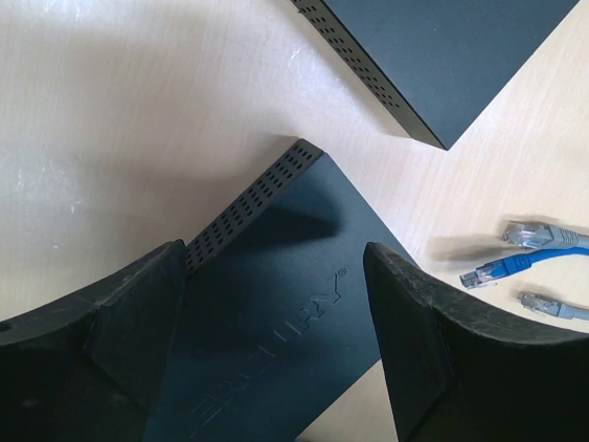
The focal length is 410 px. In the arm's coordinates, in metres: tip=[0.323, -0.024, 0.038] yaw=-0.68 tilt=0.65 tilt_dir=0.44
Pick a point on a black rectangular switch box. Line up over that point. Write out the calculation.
Black rectangular switch box: pixel (433, 25)
Going straight down, the gripper lands at: (273, 246)
Gap right in the picture ≈ 0.059 m
Gap up in the picture ≈ 0.077 m
Picture right, in the arm's axes = (cos(yaw), sin(yaw)) = (cos(-0.68), sin(-0.68)) = (0.778, -0.629)
Picture up, in the arm's axes = (-sin(yaw), cos(yaw)) = (0.629, 0.778)
Move = gap right * picture right + gap up * picture up = 0.059 * (0.778, -0.629) + 0.077 * (0.629, 0.778) = (0.094, 0.023) m
New position = tip + move = (0.323, -0.024) + (0.094, 0.023) = (0.417, -0.001) m
Distance to move = sqrt(0.094^2 + 0.023^2) = 0.097 m
Lined up before the move (within 0.02 m)? 0.097 >= 0.02, so no
